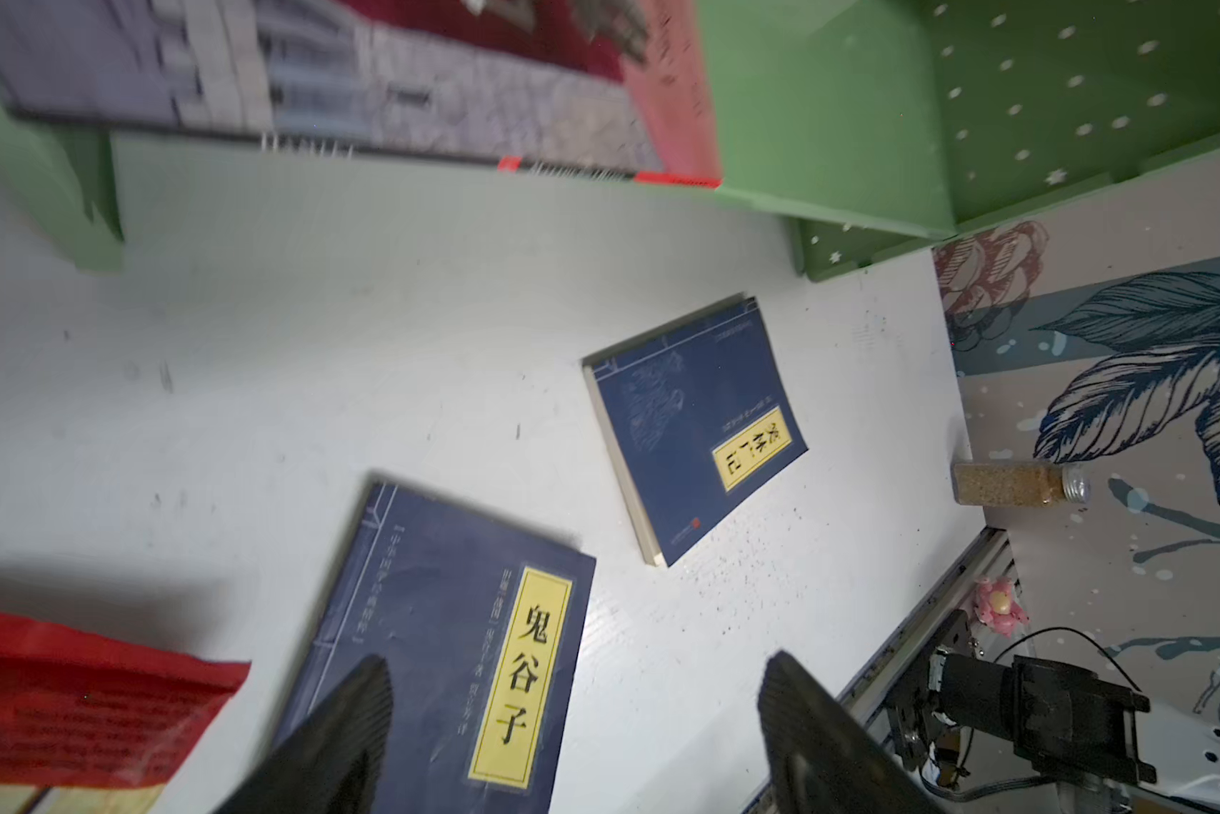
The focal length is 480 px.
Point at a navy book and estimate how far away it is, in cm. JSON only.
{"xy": [460, 597], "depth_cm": 24.1}
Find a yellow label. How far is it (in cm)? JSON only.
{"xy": [508, 737], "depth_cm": 23.9}
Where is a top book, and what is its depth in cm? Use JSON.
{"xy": [513, 76], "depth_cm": 14.3}
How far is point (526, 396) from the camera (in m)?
0.285
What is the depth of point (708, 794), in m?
0.330
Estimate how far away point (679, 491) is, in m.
0.327
